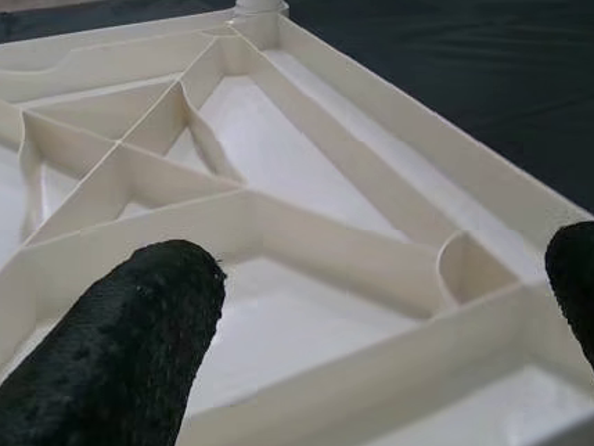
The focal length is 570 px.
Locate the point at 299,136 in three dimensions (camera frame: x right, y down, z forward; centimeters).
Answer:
(0.2, -5.2, 33.9)

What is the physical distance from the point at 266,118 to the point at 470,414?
245mm

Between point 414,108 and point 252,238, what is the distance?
0.427 feet

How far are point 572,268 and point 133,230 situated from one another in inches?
6.58

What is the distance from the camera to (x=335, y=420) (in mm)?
167

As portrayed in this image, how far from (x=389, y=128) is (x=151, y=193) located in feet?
0.47

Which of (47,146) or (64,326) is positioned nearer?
(64,326)

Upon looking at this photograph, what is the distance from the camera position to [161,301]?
80 millimetres

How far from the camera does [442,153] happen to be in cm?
28.7

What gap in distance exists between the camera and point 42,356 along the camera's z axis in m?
0.07

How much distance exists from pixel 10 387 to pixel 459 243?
0.17 meters

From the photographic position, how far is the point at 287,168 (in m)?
0.31

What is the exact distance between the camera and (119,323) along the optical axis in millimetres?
73

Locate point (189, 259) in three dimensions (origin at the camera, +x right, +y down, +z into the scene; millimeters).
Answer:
(-17, 6, 93)

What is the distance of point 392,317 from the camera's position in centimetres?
20.4

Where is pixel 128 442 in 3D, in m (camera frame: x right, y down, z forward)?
(-0.019, 0.025, 0.068)

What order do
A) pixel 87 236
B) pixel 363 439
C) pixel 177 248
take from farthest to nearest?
pixel 87 236 > pixel 363 439 > pixel 177 248

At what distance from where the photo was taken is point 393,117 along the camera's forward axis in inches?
13.00

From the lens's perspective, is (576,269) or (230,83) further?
(230,83)

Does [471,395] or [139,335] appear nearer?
[139,335]

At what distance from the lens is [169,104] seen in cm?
33.7

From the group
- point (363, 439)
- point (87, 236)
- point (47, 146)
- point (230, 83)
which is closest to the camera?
point (363, 439)
